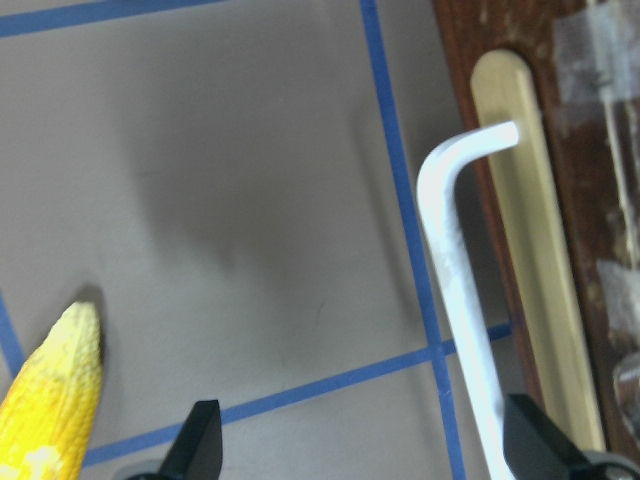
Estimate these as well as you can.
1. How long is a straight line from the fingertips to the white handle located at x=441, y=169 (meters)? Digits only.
0.085
